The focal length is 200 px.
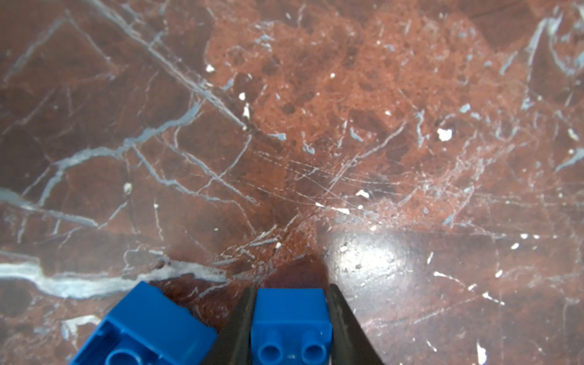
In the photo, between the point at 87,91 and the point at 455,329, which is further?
the point at 455,329

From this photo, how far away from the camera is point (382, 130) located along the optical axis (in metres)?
0.088

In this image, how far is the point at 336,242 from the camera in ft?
0.313

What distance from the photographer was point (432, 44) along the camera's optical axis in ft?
0.272

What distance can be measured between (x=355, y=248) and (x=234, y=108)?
0.079 metres

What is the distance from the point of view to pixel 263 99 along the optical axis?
0.275ft

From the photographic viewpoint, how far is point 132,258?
0.303 feet

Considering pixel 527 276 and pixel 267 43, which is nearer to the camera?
pixel 267 43

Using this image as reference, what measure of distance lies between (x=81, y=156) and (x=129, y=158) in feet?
0.062

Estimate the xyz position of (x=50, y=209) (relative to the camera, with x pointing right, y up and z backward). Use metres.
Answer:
(-0.102, -0.011, -0.087)

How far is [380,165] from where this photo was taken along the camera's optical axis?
0.090m

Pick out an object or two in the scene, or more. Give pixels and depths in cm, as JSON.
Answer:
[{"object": "small dark blue lego", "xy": [290, 318], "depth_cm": 7.8}]

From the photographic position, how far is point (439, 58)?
84 millimetres

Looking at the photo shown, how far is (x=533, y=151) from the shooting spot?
0.303 ft

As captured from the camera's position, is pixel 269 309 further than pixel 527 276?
No

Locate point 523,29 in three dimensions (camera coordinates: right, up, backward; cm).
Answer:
(9.5, 5.8, -8.4)

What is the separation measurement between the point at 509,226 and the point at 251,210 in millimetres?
123

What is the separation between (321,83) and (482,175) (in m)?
0.083
